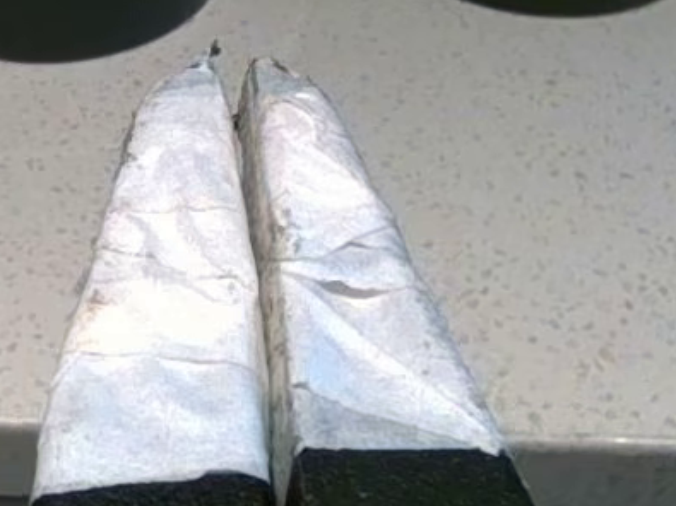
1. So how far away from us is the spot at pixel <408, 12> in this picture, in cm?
47.6 centimetres
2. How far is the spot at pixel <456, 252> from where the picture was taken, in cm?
38.0 centimetres
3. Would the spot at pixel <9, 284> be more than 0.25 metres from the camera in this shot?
yes
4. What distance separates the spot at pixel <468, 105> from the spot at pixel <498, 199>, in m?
0.052 metres
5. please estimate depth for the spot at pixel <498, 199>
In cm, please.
40.0 centimetres
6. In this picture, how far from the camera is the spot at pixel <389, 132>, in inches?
16.6 inches
